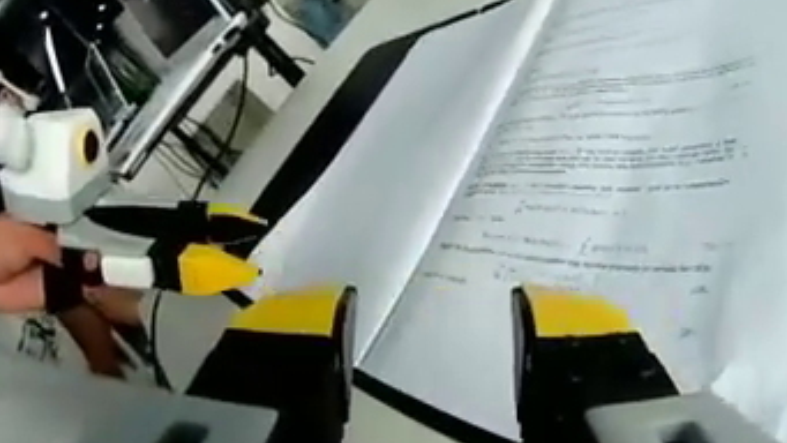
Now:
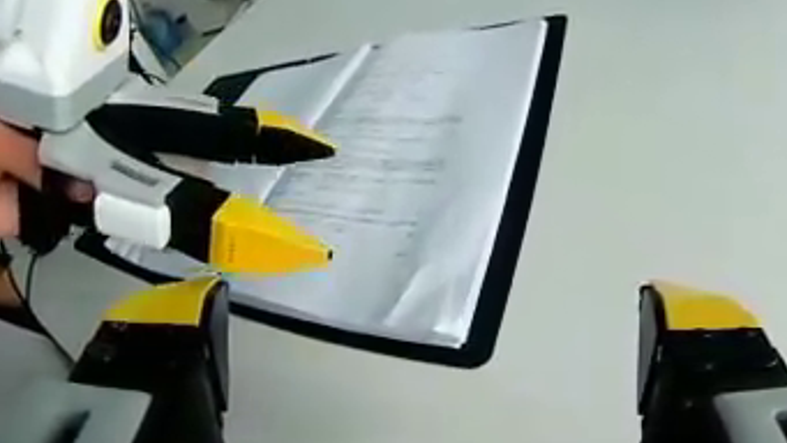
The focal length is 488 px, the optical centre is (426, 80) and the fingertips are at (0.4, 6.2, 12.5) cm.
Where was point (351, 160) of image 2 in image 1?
[576, 156]
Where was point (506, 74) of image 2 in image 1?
out of view
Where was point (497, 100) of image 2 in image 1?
[781, 27]
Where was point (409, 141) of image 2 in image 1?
[665, 115]
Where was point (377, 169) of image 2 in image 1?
[622, 168]
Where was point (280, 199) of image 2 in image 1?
[464, 229]
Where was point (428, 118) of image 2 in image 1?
[684, 72]
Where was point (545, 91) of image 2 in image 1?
out of view
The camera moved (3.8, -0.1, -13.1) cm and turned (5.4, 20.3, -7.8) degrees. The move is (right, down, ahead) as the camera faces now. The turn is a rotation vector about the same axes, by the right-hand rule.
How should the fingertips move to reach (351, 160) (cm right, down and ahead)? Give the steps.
Same point in image 1: (576, 156)
Lens distortion: small
Without the rotation = (576, 156) rotated by (-5.4, -20.3, 7.8) degrees = (386, 208)
Shift in y = 208 - 160 = 48 px
Pixels from centre = 208 - 80 = 128 px
Depth = (focal length * move down - pixels from centre * move ahead) / shift = (488 * (-0.1) - 128 * (-13.1)) / 48 = (-48.8 - (-1676.8)) / 48 = 1628 / 48 = 33.9 cm
Right of the camera = (x - centre x) * depth / focal length = (351 - 426) * 33.9 / 488 = -5.2 cm
Down from the camera = (y - centre y) * depth / focal length = (160 - 80) * 33.9 / 488 = 5.6 cm
From the fingertips = (right, down, depth) - fingertips = (-5.2, 5.6, 33.9) - (0.4, 6.2, 12.5) = (-5.6, -0.6, 21.4) cm
Is that point where the fingertips would close? no
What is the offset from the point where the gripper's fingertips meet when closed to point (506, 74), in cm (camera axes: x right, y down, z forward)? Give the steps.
Same point in image 1: out of view, so can't triangulate
Depth: about 37.4 cm
Right of the camera = (x - centre x) * depth / focal length = (506 - 426) * 37.4 / 488 = 6.1 cm
Down from the camera = (y - centre y) * depth / focal length = (74 - 80) * 37.4 / 488 = -0.5 cm
From the fingertips = (right, down, depth) - fingertips = (6.1, -0.5, 37.4) - (0.4, 6.2, 12.5) = (5.7, -6.7, 24.9) cm
Is that point where the fingertips would close? no
